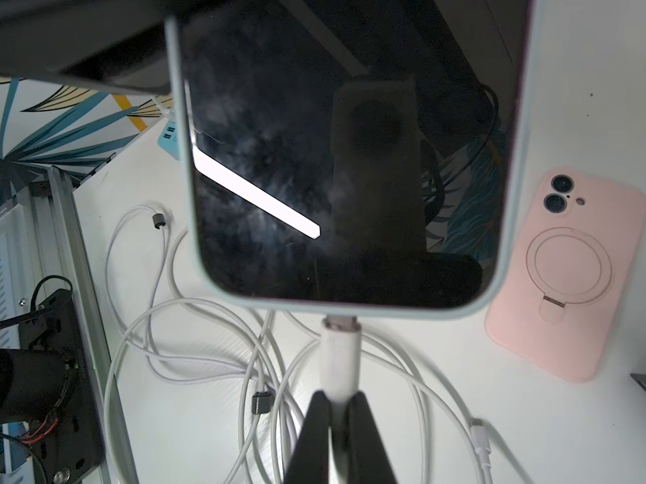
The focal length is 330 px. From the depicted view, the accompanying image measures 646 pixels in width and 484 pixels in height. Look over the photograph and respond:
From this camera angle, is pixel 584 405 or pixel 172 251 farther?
pixel 172 251

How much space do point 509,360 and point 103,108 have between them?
1.992 ft

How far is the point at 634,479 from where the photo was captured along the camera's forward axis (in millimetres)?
215

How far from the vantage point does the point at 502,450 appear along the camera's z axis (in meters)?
0.24

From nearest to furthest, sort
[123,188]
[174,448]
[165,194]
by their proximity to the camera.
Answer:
[174,448] < [165,194] < [123,188]

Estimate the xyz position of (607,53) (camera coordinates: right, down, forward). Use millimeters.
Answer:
(276, -170, 296)

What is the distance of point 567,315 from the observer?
0.24 metres

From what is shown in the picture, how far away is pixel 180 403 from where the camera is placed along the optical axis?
13.31 inches

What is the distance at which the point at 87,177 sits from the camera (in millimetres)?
516

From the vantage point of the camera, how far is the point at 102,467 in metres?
0.35

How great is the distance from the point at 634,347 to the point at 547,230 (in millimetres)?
95

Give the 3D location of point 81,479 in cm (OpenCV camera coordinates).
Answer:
(-23.5, 21.6, 34.7)

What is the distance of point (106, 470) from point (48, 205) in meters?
0.36

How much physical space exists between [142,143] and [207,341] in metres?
0.30

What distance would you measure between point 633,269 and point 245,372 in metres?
0.34

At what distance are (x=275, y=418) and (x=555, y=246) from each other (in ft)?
0.88

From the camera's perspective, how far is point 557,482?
0.746 feet

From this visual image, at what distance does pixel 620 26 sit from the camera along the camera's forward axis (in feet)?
0.98

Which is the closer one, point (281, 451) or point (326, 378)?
point (326, 378)

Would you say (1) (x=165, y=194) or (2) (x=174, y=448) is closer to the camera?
(2) (x=174, y=448)

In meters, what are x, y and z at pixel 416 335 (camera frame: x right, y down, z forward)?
(0.081, 0.074, 0.284)

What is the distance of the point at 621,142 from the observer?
271mm

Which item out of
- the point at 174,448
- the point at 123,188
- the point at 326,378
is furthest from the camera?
the point at 123,188
